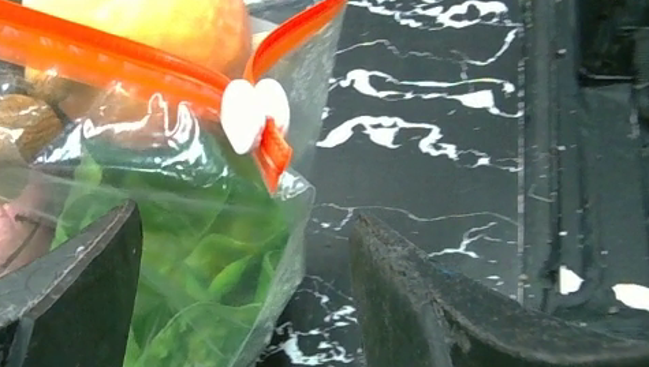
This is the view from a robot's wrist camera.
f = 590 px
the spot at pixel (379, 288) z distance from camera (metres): 0.12
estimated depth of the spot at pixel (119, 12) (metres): 0.16
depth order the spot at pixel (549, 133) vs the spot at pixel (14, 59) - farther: spot at pixel (549, 133)
